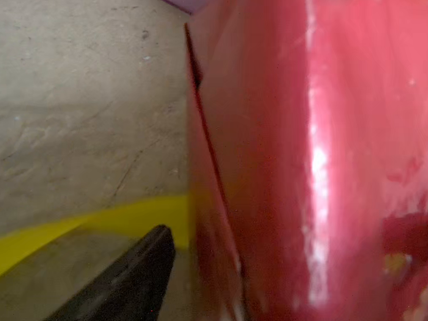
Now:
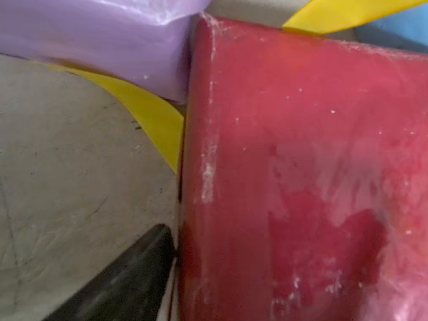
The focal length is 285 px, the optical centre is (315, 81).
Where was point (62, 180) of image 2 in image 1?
[58, 74]
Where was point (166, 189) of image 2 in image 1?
[175, 108]
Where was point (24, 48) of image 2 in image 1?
out of view
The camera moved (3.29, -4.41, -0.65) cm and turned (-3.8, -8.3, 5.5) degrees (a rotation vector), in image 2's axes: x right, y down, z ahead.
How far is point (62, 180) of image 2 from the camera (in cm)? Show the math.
Same point in image 1: (58, 74)
Lens distortion: small, but non-square pixels can throw off triangulation
Estimated depth: about 13.1 cm
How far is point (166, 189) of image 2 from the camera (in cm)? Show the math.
Same point in image 1: (175, 108)
Lens distortion: small, but non-square pixels can throw off triangulation
Estimated depth: about 14.7 cm
